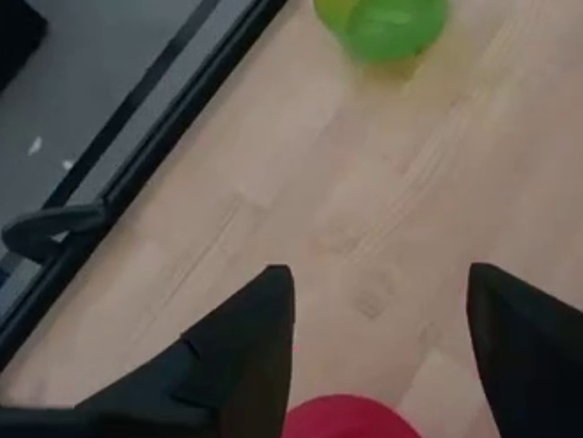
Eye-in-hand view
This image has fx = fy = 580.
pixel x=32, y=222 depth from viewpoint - 20.4 inches
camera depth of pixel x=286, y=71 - 20.9 inches
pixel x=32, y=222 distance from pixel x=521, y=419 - 20.0 inches
